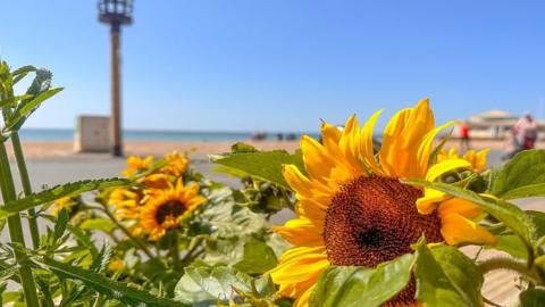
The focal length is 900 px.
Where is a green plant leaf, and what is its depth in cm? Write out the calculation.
Location: (491, 208)
Opposite edges: (404, 180), (535, 230)
Span in pixels = sqrt((535 - 404)^2 + (230 - 180)^2) = 140 px
Physical span: about 10.7 cm
Depth = focal length * physical span / span in pixels = 900 * 10.7 / 140 = 68.8 cm
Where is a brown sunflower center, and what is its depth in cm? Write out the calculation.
Location: (375, 222)
Opposite edges: (324, 233), (435, 214)
Span in pixels = sqrt((435 - 324)^2 + (233 - 214)^2) = 113 px
Physical span: about 8.8 cm
Depth = focal length * physical span / span in pixels = 900 * 8.8 / 113 = 70.1 cm
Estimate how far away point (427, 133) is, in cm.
70.1
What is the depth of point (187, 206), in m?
0.77
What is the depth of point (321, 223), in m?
0.71
